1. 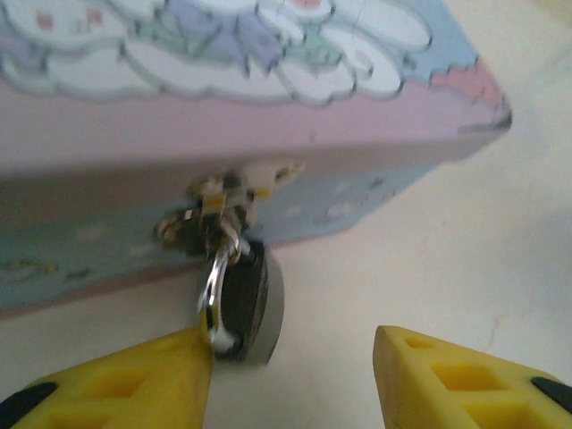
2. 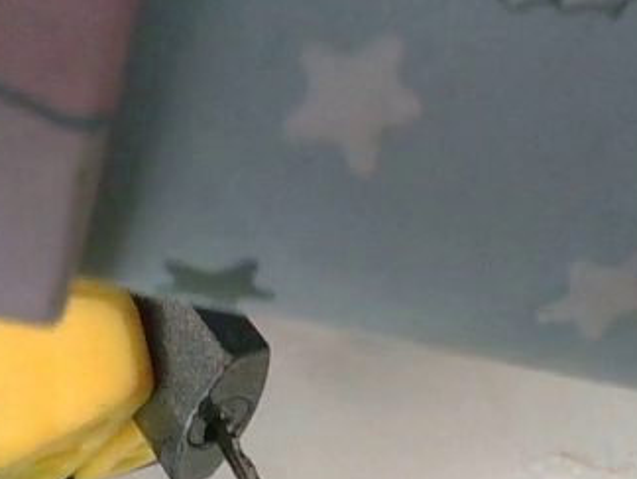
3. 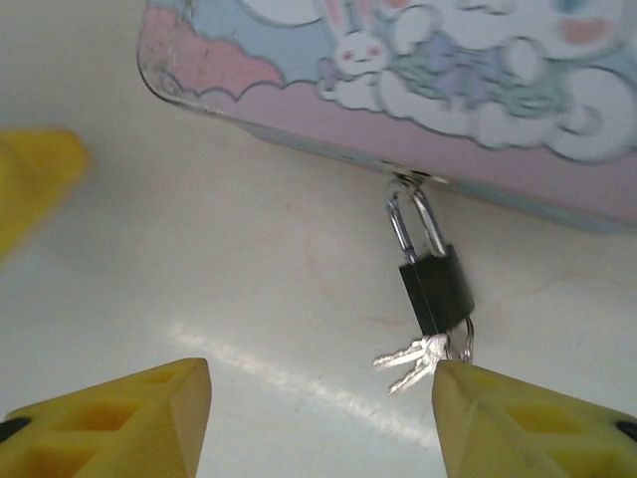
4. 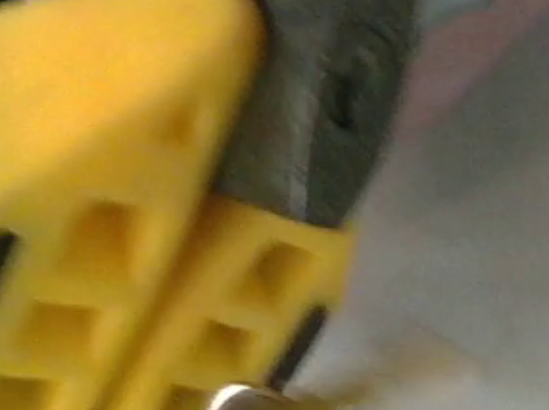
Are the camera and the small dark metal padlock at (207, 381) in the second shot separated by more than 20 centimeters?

no

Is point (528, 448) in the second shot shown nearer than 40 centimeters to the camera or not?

yes

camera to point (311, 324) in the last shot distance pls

Close to 10.6 centimeters.

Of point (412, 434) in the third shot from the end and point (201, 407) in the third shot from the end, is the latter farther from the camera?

no

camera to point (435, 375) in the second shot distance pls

The depth is 19.1 centimeters.

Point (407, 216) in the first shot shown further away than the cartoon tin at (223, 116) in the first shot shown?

yes

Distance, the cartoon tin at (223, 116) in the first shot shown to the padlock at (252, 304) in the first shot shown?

Best guess: 5.3 centimeters.

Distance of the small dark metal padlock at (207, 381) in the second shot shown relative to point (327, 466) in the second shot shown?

Somewhere around 13.4 centimeters.

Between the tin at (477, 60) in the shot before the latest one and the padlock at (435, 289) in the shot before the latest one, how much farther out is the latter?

It's 5.3 centimeters farther away.

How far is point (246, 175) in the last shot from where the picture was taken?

About 8.2 centimeters from the camera.

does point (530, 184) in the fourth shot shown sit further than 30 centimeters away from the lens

no

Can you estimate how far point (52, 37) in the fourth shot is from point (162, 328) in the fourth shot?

Close to 3.7 centimeters.

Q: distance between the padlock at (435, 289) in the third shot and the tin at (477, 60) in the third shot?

8.1 centimeters

